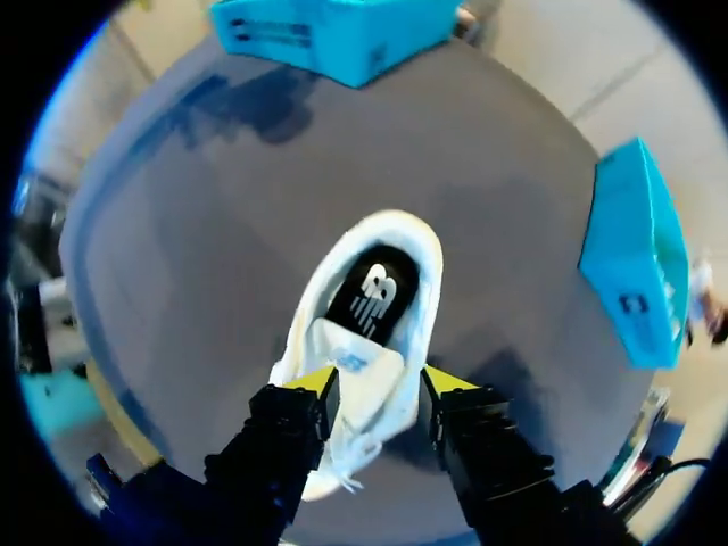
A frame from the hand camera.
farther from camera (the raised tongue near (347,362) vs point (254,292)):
point (254,292)
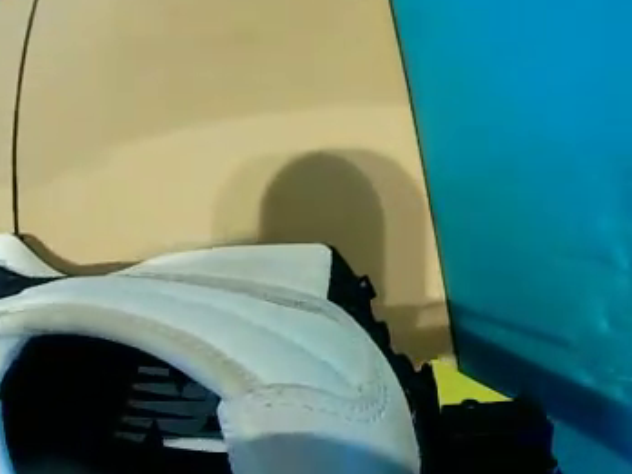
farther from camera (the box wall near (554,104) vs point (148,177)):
point (148,177)
